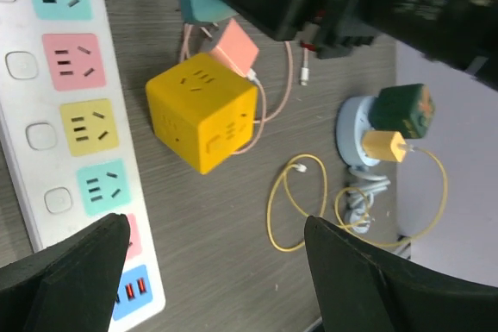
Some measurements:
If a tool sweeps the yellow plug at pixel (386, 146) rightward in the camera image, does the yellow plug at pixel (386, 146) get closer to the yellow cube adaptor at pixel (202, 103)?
No.
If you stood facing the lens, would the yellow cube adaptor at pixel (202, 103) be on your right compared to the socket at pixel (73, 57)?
No.
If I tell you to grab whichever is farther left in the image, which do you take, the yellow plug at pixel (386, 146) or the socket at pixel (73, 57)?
The socket.
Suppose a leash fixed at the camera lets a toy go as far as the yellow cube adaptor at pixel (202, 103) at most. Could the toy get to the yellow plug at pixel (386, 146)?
No.
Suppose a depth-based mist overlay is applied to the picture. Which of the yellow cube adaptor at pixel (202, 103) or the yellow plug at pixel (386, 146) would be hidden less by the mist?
The yellow cube adaptor.
